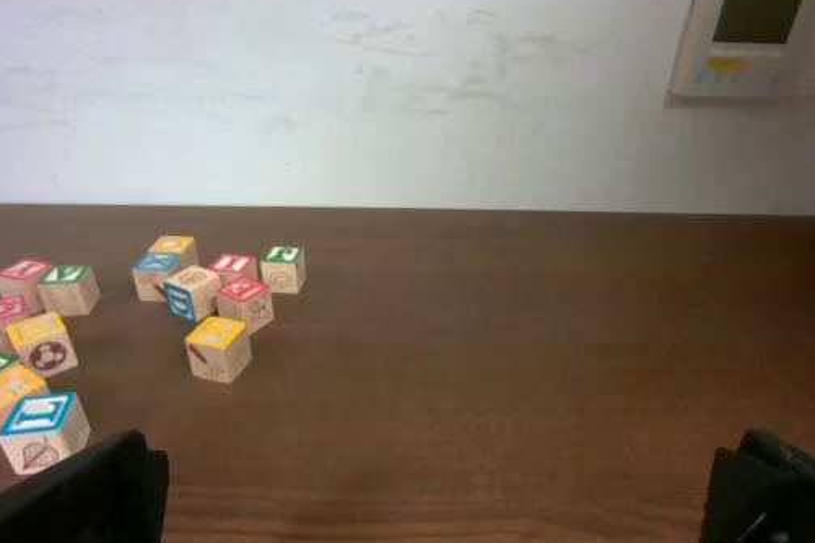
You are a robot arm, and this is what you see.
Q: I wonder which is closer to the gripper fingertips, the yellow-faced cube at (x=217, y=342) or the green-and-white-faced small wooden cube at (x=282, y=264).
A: The yellow-faced cube.
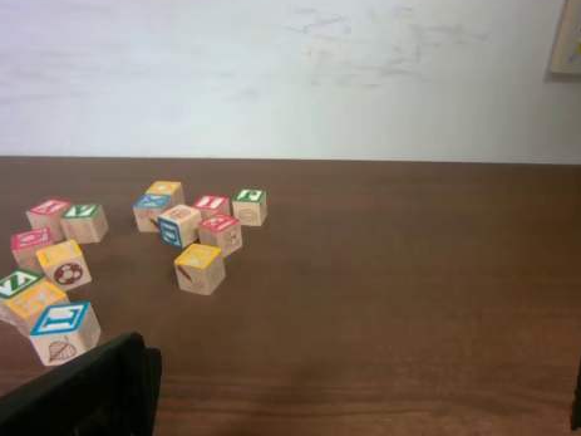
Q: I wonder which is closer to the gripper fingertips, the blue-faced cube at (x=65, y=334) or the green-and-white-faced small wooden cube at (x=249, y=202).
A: The blue-faced cube.
